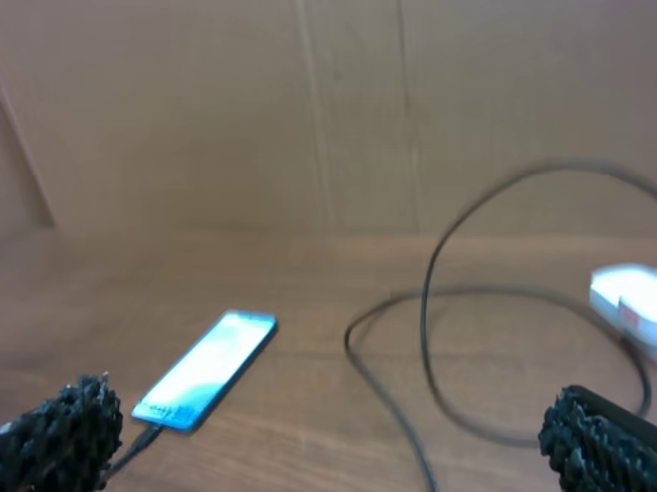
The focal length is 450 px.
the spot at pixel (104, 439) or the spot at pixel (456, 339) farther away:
spot at pixel (456, 339)
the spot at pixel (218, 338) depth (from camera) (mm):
496
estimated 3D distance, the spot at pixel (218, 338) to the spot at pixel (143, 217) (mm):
489
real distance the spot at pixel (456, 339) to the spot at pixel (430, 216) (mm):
257
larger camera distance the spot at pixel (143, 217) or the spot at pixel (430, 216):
spot at pixel (143, 217)
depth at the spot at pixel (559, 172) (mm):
558
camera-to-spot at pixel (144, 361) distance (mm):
494
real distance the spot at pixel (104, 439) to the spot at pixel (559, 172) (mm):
594
